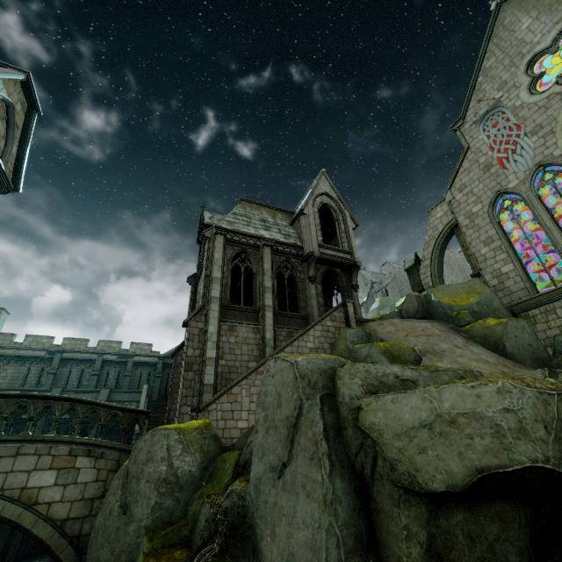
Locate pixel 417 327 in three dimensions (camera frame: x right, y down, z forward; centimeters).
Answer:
(688, 237, 1416)

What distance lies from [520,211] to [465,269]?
31.7 meters

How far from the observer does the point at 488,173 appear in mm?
18328

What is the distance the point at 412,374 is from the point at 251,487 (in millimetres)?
4254

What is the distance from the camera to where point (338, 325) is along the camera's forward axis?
639 inches

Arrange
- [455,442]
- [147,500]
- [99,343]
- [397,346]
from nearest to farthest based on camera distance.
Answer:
[455,442]
[147,500]
[397,346]
[99,343]

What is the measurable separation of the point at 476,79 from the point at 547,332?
59.3ft

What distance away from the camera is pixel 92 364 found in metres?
28.2

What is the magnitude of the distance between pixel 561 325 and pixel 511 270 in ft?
12.5

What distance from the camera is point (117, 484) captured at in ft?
25.5

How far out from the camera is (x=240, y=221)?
20.9m

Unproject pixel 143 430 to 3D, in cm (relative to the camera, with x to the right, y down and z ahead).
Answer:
(-488, 532, 998)

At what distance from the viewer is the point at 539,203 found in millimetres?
15547

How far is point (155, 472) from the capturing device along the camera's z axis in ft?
23.9

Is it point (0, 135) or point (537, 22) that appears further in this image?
point (537, 22)

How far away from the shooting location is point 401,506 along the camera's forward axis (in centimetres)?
412

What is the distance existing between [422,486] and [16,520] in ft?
34.9

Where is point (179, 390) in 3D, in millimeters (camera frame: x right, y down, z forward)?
(-5079, 5474, 14070)

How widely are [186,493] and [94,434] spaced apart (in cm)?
2040

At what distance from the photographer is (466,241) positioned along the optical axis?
18891 mm

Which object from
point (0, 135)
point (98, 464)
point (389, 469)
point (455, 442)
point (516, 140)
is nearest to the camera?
point (455, 442)

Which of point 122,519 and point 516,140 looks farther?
point 516,140

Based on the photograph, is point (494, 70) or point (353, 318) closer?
point (353, 318)
